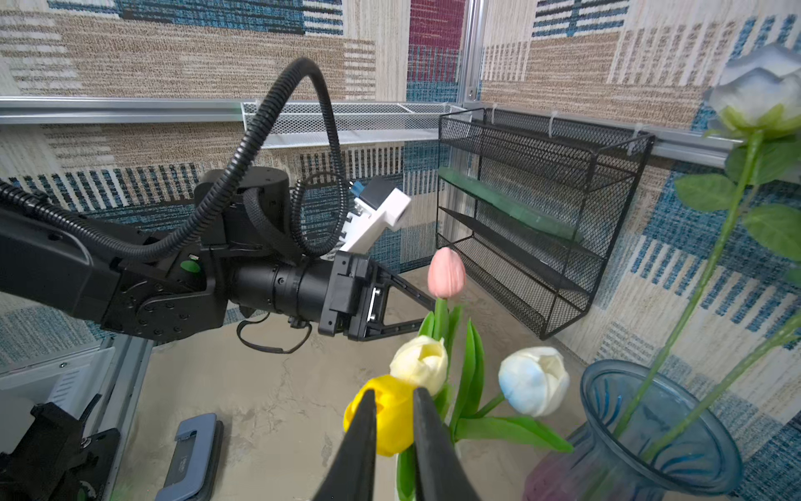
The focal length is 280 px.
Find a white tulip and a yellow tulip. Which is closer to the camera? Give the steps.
White tulip: pixel (532, 374), depth ≈ 16.0 cm
Yellow tulip: pixel (393, 392), depth ≈ 13.6 cm
Depths: 13.6 < 16.0
Answer: yellow tulip
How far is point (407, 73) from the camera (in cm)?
61.5
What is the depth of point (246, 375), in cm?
50.3
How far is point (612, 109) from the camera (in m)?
0.437
